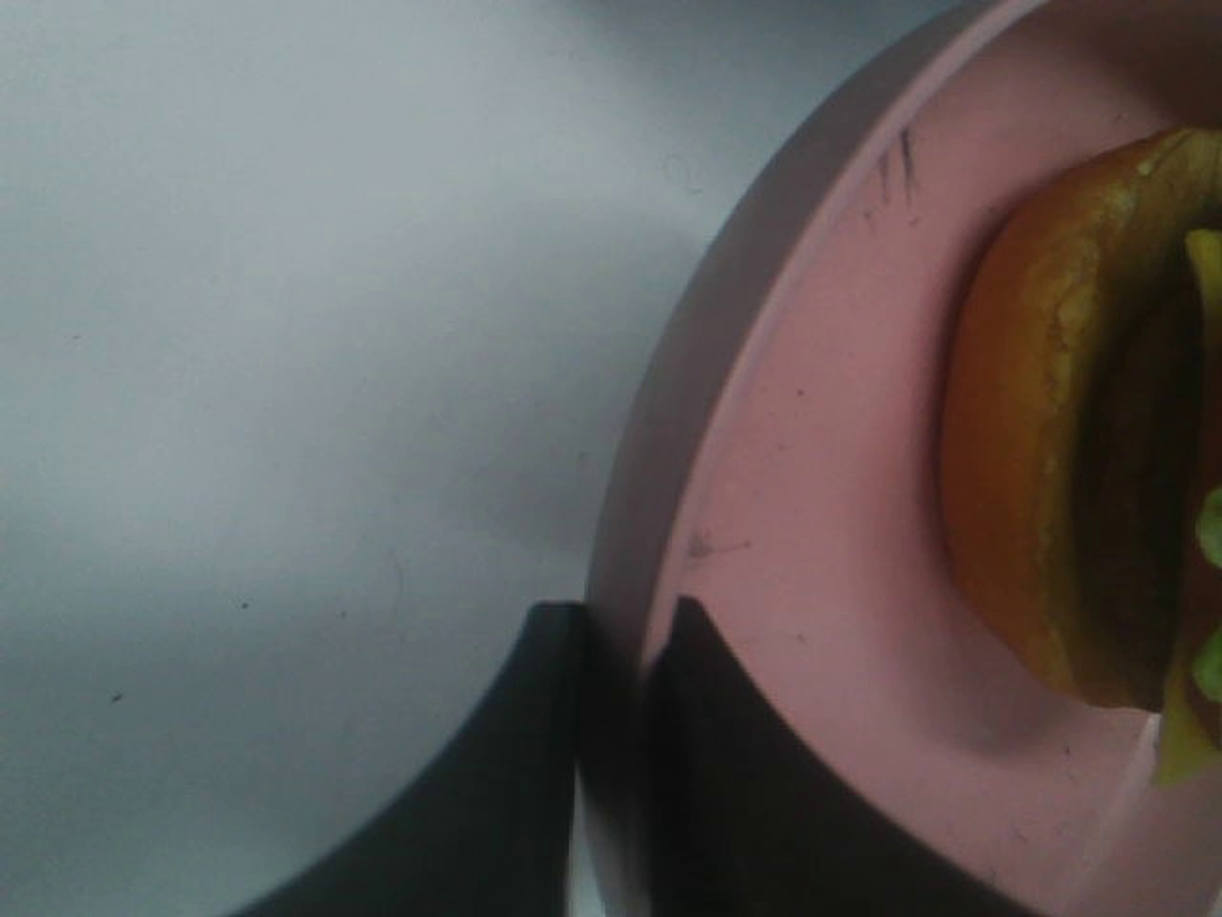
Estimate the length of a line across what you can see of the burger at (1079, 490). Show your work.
Physical size ≈ 8.6 cm
Endpoints: (1079, 167), (1079, 698)
Size in pixels = 698 - 167 = 531 px
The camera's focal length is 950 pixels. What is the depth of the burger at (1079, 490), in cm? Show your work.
Distance from the camera = focal length × physical size / size in pixels = 950 × 8.6 / 531 = 15.4 cm
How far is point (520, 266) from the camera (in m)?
0.269
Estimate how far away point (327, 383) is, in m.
0.239
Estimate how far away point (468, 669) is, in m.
0.281
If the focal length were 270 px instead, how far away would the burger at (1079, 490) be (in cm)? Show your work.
Distance from the camera = focal length × physical size / size in pixels = 270 × 8.6 / 531 = 4.4 cm
